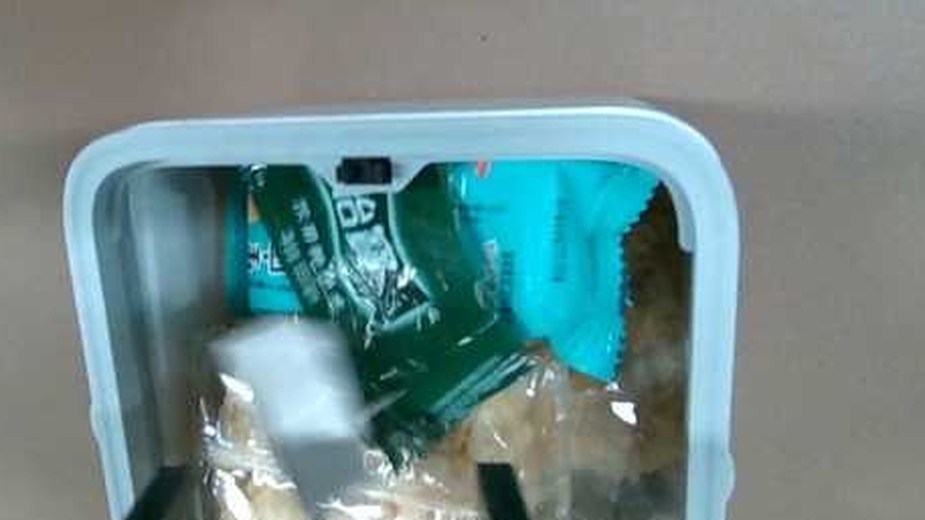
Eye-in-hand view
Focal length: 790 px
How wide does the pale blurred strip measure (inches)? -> 1.1 inches
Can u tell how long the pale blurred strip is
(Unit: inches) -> 1.9 inches
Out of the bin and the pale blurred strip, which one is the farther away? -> the pale blurred strip
